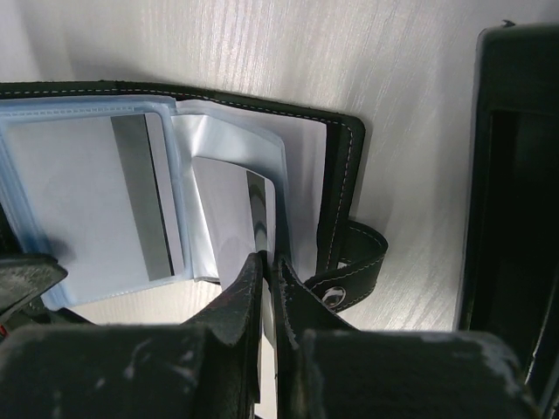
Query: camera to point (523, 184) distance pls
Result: Approximately 7.5 cm.
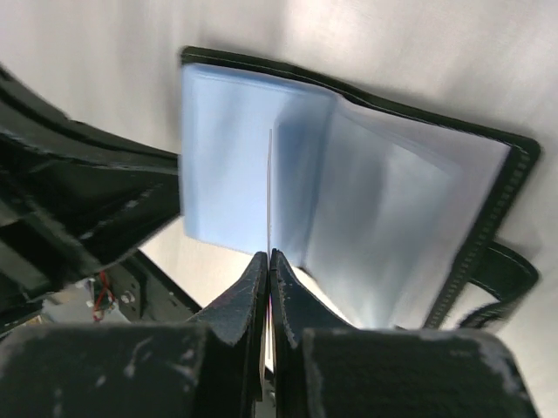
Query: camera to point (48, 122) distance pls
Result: Approximately 15.2 cm.
